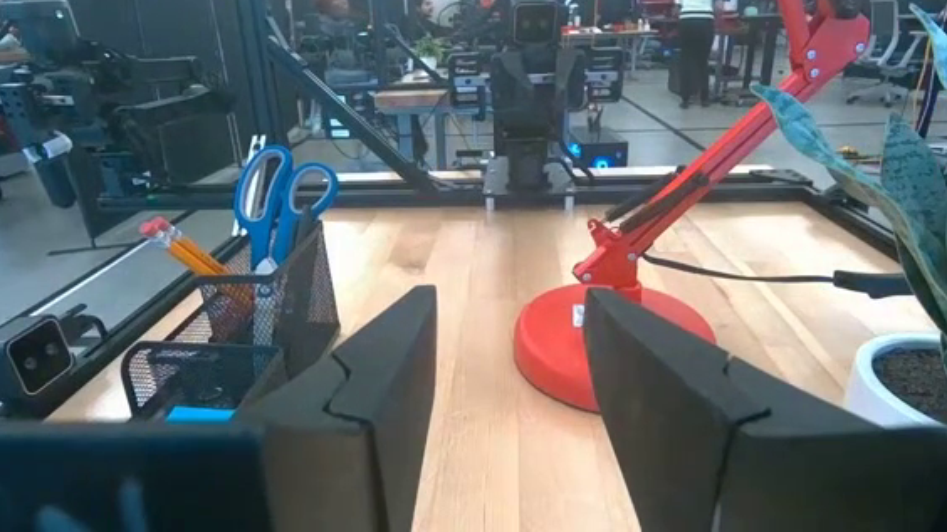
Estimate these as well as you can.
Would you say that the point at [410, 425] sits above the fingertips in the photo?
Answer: no
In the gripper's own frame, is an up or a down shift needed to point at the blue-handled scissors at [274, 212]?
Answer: down
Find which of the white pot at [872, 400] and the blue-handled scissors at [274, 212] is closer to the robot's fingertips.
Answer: white pot
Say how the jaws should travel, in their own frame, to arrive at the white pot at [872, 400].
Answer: right 18.1 cm; down 10.9 cm; forward 11.9 cm
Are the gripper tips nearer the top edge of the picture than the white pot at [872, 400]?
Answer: yes
